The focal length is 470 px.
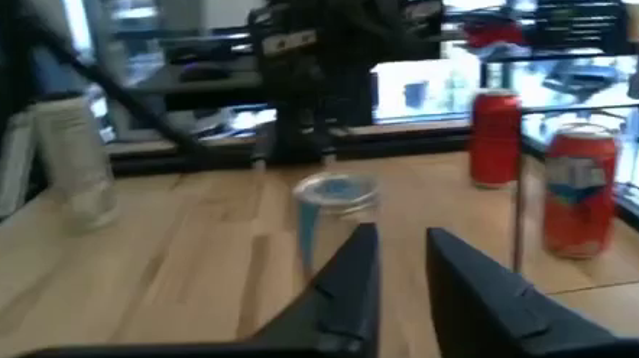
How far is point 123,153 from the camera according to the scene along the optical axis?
795 mm

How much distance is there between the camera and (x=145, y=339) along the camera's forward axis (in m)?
0.389

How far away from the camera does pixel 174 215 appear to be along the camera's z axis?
1.977 ft

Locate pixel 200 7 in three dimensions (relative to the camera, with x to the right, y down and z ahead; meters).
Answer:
(-0.767, -1.116, 3.107)

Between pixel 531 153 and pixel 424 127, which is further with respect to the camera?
pixel 424 127

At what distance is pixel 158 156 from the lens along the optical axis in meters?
0.774

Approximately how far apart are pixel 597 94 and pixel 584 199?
11.757 feet

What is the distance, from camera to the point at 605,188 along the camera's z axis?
398 millimetres

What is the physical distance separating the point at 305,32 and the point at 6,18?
487 mm

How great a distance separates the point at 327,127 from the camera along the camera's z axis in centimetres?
79.6

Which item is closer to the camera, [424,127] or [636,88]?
[424,127]

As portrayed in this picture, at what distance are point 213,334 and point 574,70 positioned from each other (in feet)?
12.066

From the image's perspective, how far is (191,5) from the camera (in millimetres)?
3094

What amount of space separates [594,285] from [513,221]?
0.130 m

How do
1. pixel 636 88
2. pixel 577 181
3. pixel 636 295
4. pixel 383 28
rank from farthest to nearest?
pixel 636 88 → pixel 577 181 → pixel 383 28 → pixel 636 295

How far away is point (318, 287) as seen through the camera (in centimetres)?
7.4

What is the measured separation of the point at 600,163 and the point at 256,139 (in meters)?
0.544

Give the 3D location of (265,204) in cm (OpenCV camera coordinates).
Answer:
(-6.7, 3.2, 61.4)

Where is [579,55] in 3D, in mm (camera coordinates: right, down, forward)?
(1343, -640, 2278)

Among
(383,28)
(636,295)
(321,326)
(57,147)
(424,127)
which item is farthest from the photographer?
(424,127)

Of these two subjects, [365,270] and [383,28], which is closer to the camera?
[365,270]

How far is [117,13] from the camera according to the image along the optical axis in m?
3.228

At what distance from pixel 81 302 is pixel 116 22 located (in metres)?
3.247
